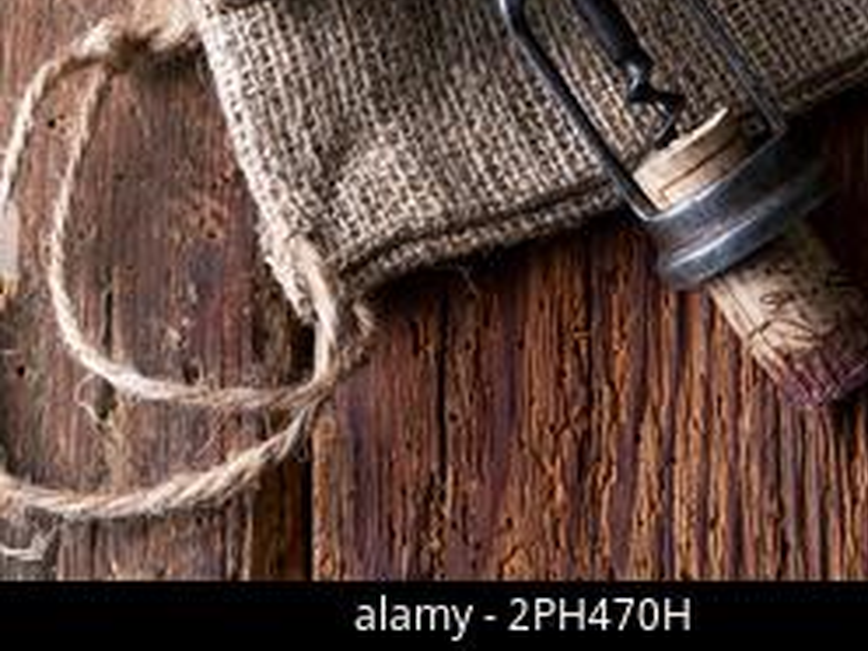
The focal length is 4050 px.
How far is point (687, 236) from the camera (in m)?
0.646
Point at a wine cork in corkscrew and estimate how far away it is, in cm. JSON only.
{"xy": [775, 281], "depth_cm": 64.8}
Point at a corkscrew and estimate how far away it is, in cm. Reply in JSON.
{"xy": [684, 159], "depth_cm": 64.6}
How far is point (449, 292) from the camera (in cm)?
68.1
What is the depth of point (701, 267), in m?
0.644
